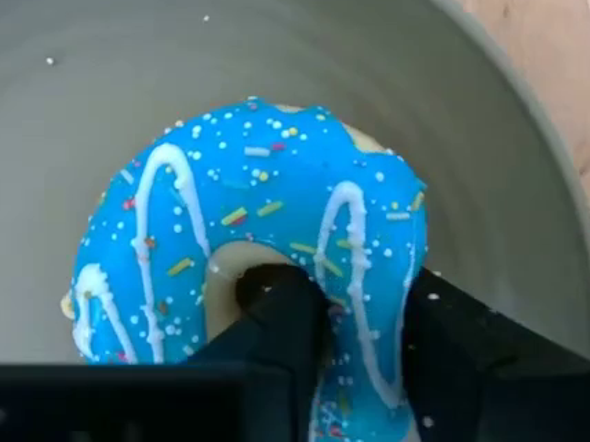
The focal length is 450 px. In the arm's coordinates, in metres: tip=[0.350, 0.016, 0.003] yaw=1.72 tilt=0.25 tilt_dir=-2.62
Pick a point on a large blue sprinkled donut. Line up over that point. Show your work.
Large blue sprinkled donut: at (254, 208)
Going straight down, the gripper lands at: (353, 272)
Offset right in the picture ~ -0.019 m
Offset up in the picture ~ 0.019 m
Picture right, in the arm's axes = (cos(yaw), sin(yaw)) = (cos(1.72), sin(1.72)) = (-0.149, 0.989)
Picture up, in the arm's axes = (-sin(yaw), cos(yaw)) = (-0.989, -0.149)
Move = offset right * picture right + offset up * picture up = -0.019 * (-0.149, 0.989) + 0.019 * (-0.989, -0.149) = (-0.016, -0.022) m
Target = tip + move = (0.350, 0.016) + (-0.016, -0.022) = (0.334, -0.006) m
Length of the move = sqrt((-0.016)**2 + (-0.022)**2) = 0.027 m
Lined up already (within 0.02 m)? 0.027 >= 0.02, so no
